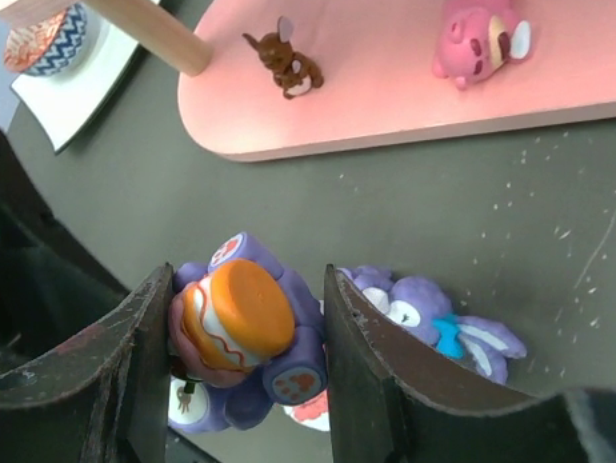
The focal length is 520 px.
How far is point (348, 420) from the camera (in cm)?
8.8
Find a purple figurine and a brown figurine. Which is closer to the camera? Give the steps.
Purple figurine: pixel (246, 324), depth: about 11.4 cm
Brown figurine: pixel (296, 71), depth: about 31.9 cm
Comparison: 11.4 < 31.9
Answer: purple figurine
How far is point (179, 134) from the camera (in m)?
0.453
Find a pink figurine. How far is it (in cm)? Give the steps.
Position in the image: (486, 36)
Opposite edges: (443, 23), (529, 39)
Size in pixels = sqrt((529 - 443)^2 + (39 - 23)^2) = 87 px
Physical size: about 4.2 cm
Depth = focal length * physical size / size in pixels = 520 * 4.2 / 87 = 25.1 cm
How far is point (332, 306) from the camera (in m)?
0.118
